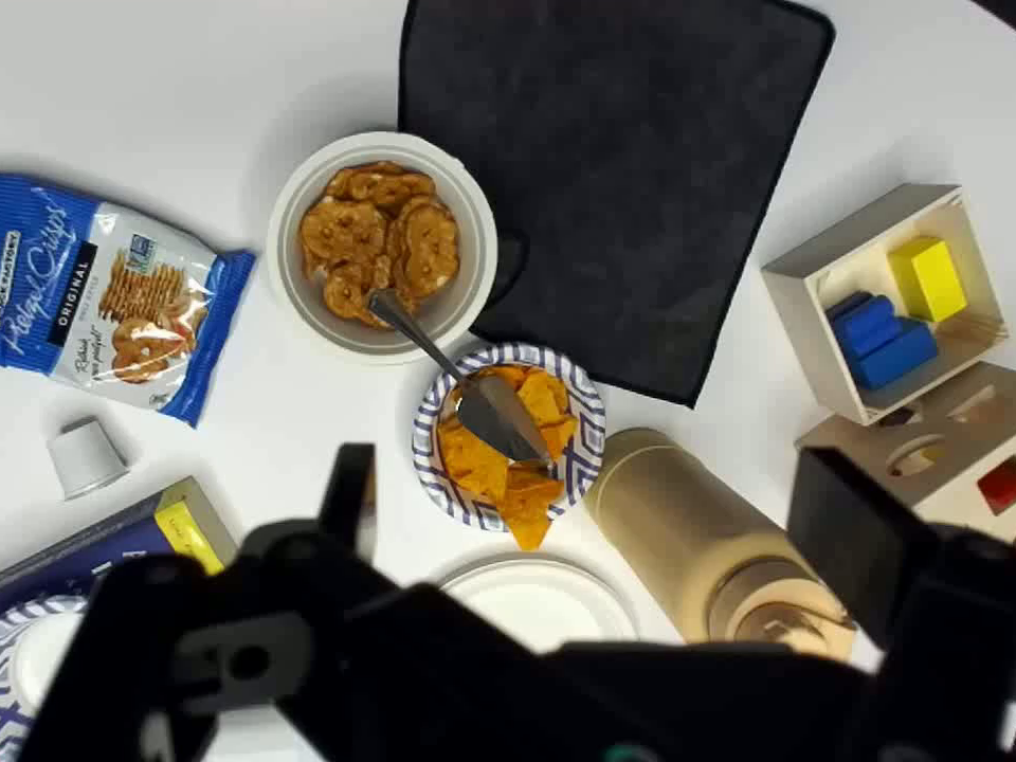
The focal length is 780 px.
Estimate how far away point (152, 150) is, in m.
0.540
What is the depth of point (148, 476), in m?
0.595
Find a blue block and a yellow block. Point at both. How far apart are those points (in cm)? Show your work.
Blue block: at (910, 347), depth ≈ 61.2 cm
Yellow block: at (920, 260), depth ≈ 59.8 cm
Difference in the image plane ≈ 6.6 cm
Depth difference = 61.2 − 59.8 = 1.4 cm
Total distance = √(difference in the image plane² + depth difference²) = √(6.6² + 1.4²) = 6.7 cm
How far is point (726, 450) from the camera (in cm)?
65.1
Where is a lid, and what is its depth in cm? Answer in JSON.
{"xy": [529, 591], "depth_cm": 64.7}
